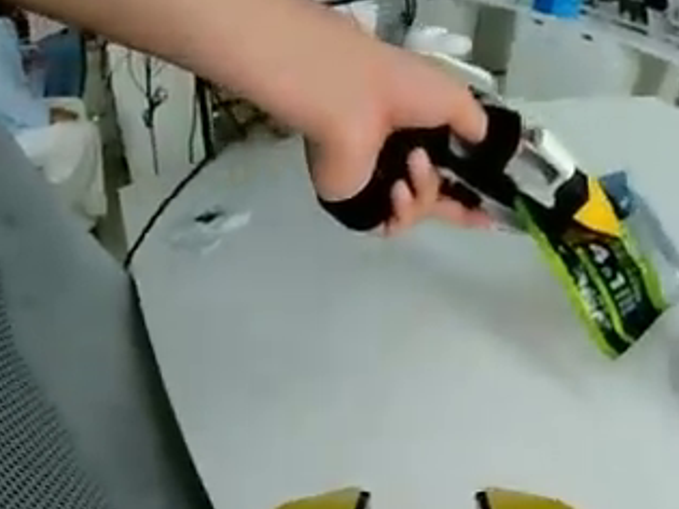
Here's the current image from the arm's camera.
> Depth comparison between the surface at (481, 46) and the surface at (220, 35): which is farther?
I'd go with the surface at (481, 46).
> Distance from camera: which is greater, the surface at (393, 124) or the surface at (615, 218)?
The farther one is the surface at (615, 218).
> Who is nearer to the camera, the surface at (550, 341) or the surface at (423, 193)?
It's the surface at (423, 193).
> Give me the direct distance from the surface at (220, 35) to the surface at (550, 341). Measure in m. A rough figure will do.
0.26 m or so.
